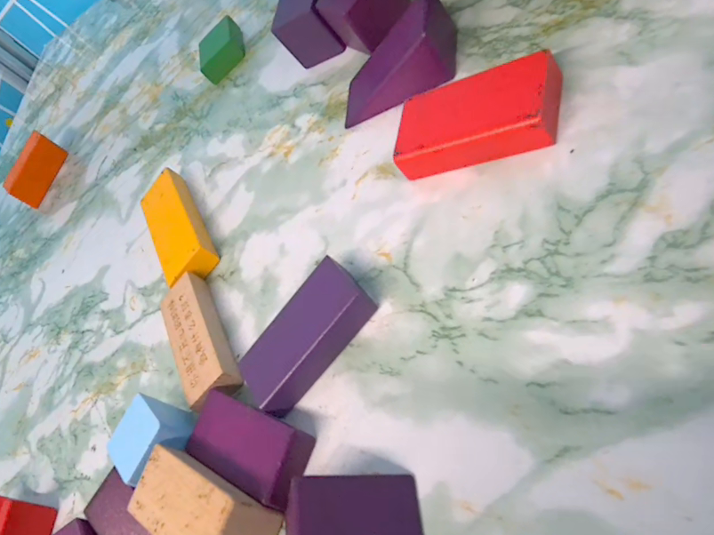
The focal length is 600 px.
Which of the tan block at 189,508 or the small green cube at 225,45 could the wrist camera touch with a longer straight move? -> the small green cube
If the purple brick at 320,319 were nudged slightly to the left in the image, would the gap between it and the red block at 492,115 in the photo shrink? -> no
The arm sets a ruler down so it separates the red block at 492,115 from the small green cube at 225,45. Which side of the ruler is the red block at 492,115 on in the image, right or left? -> right
For a loop over y counting down from height-1 in top-left-origin pixel coordinates, which is reached first, the purple brick at 320,319 or the red block at 492,115? -> the purple brick
Rotate this image 180 degrees: would the red block at 492,115 then appear higher than the tan block at 189,508? -> no
Nudge the purple brick at 320,319 a little rightward in the picture: are the tan block at 189,508 and the purple brick at 320,319 then closer together or further apart? -> further apart
